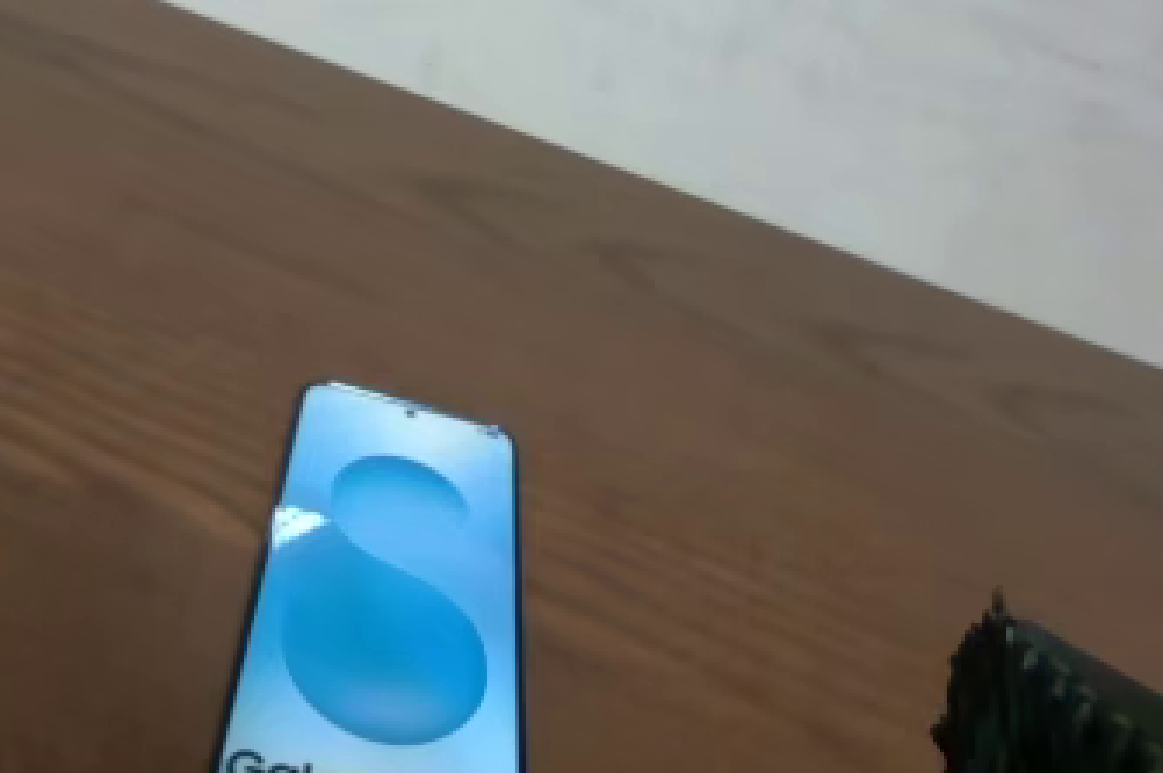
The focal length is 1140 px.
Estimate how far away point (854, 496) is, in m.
0.433
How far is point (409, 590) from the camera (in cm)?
31.2
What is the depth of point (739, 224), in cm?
61.3
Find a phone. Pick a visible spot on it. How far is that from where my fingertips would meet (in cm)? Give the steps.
Where the fingertips would meet: at (429, 673), depth ≈ 9.5 cm
Phone: at (374, 729), depth ≈ 27.2 cm
Forward = object depth - fingertip depth = 27.2 - 9.5 = 17.7 cm
Right of the fingertips ≈ -1.5 cm
Down from the fingertips ≈ 7.6 cm
Distance = √(forward² + right² + down²) = √(17.7² + (-1.5)² + 7.6²) = 19.3 cm
